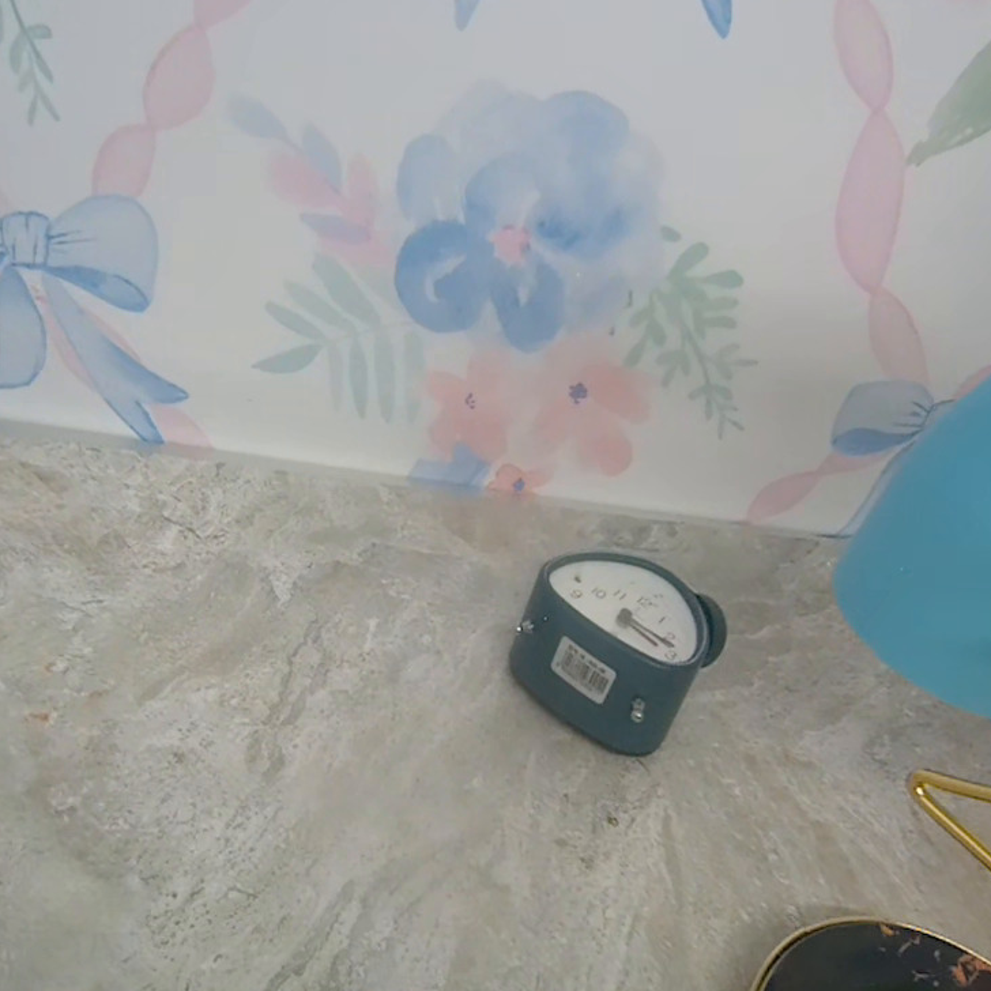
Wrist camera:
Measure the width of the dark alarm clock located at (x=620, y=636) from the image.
That'd be about 8.3 centimetres.

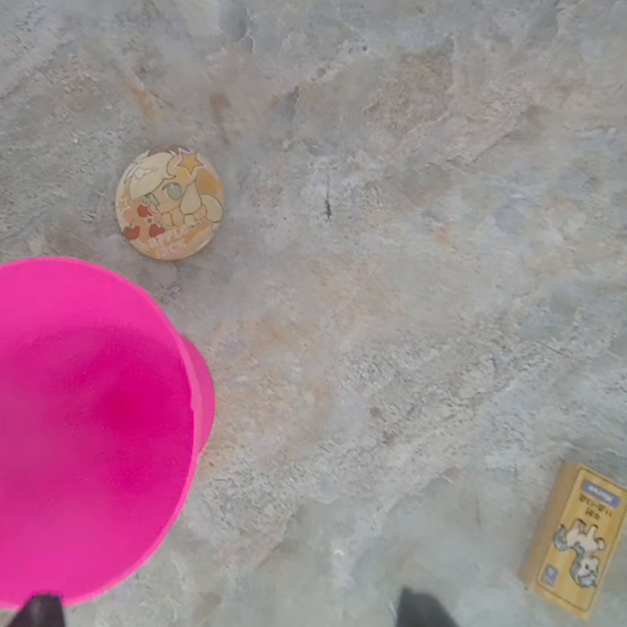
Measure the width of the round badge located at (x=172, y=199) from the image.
That'd be about 5.6 centimetres.

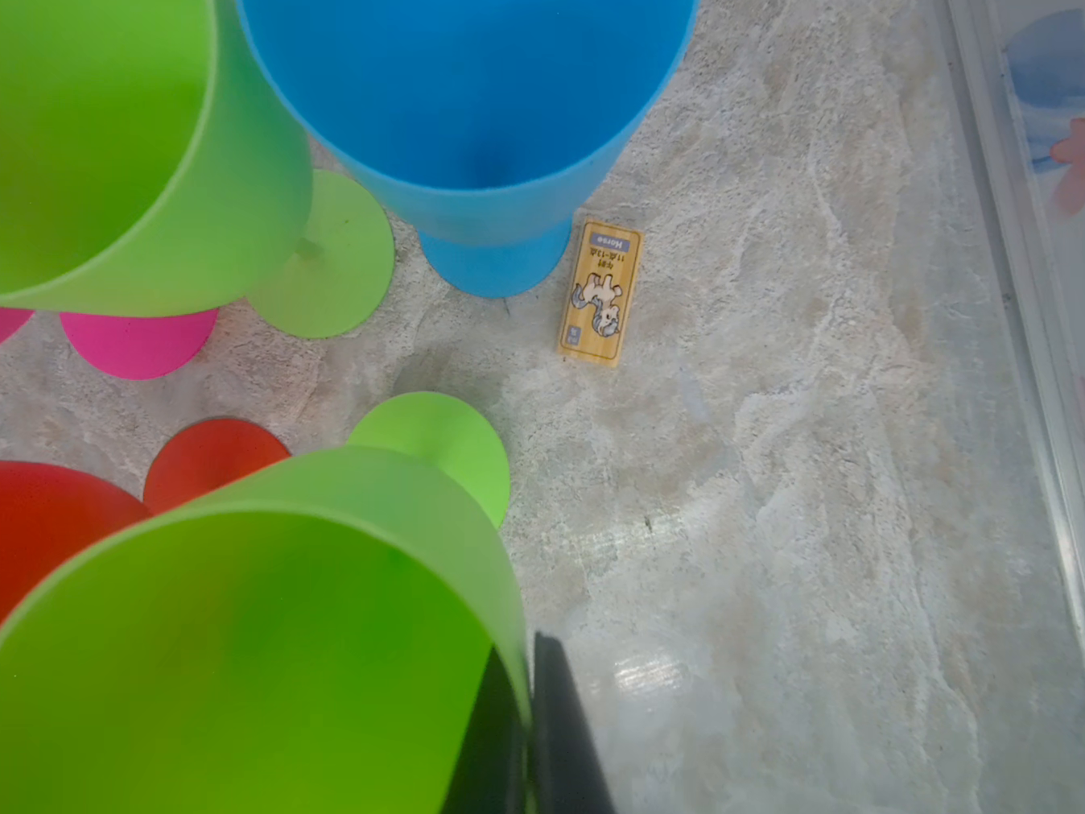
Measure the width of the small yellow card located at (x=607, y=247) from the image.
That'd be about 2.8 centimetres.

